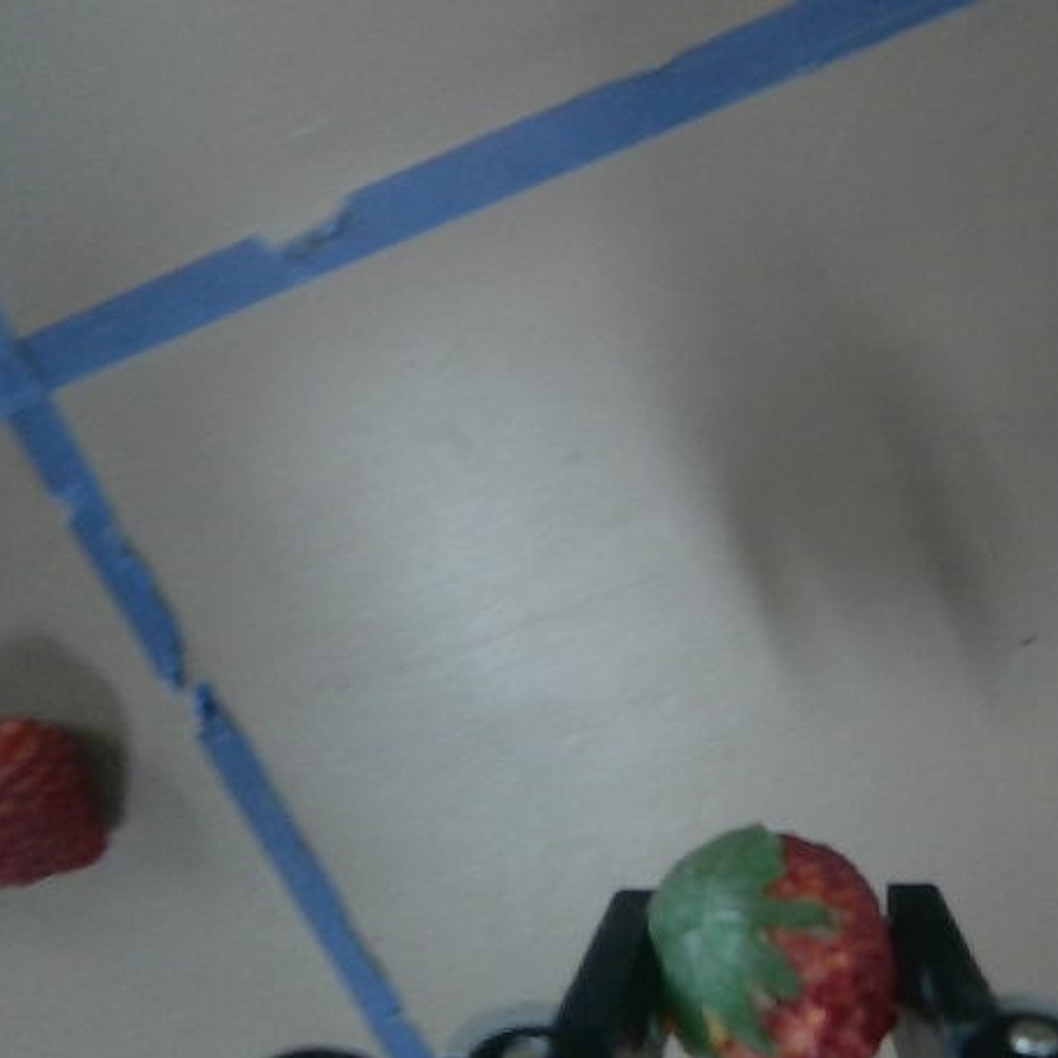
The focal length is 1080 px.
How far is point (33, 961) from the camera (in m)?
0.230
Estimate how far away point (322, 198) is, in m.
0.177
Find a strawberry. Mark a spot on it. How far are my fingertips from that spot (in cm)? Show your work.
Where the fingertips would meet: at (768, 950), depth: about 16.0 cm
Strawberry: at (768, 931), depth: about 12.7 cm
Ahead = object depth - fingertip depth = 12.7 - 16.0 = -3.3 cm
Right of the fingertips: about -0.3 cm
Down from the fingertips: about -1.4 cm
Distance = sqrt(ahead^2 + right^2 + down^2) = sqrt((-3.3)^2 + (-0.3)^2 + (-1.4)^2) = 3.6 cm
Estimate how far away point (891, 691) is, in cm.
19.7
